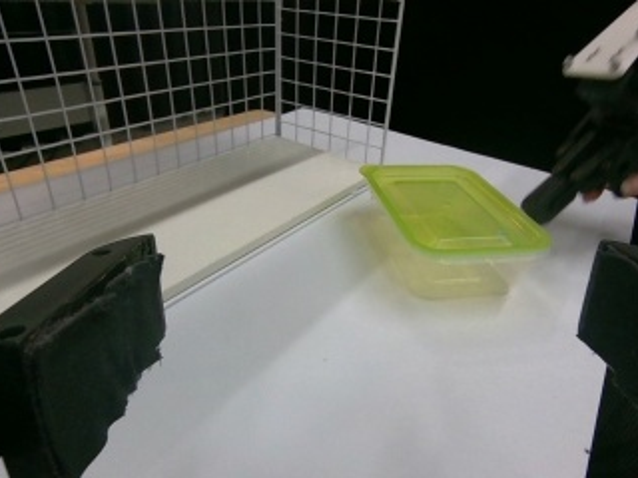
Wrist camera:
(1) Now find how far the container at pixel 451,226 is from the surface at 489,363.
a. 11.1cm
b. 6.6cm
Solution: a
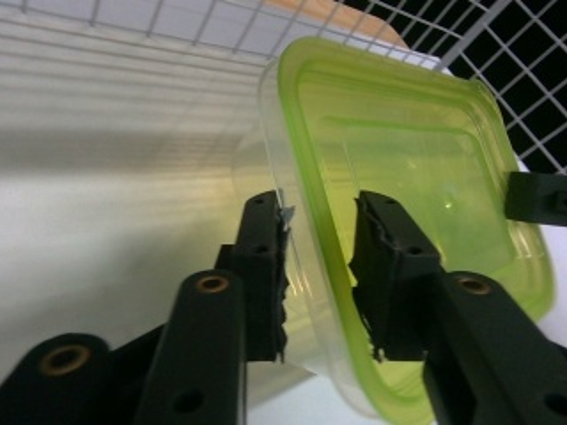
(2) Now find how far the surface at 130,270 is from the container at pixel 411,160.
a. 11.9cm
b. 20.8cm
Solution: a
